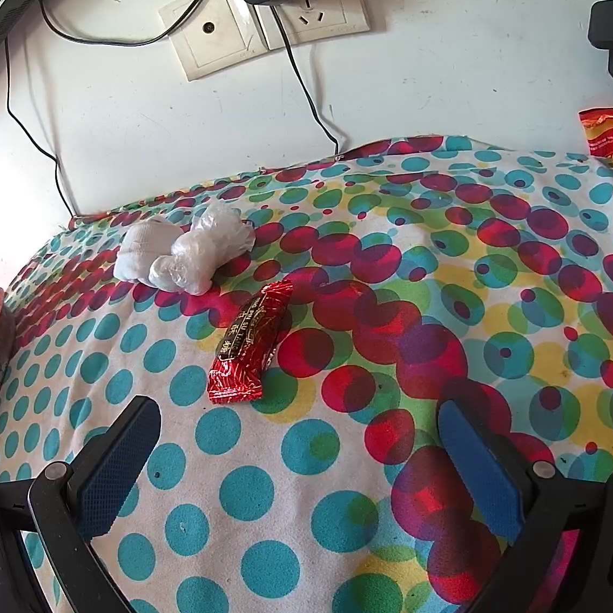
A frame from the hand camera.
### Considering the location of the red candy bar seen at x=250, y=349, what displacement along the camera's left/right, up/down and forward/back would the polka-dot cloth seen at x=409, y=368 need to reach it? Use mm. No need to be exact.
68 millimetres to the left, 6 millimetres up, 18 millimetres forward.

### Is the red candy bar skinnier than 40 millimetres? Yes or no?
Yes.

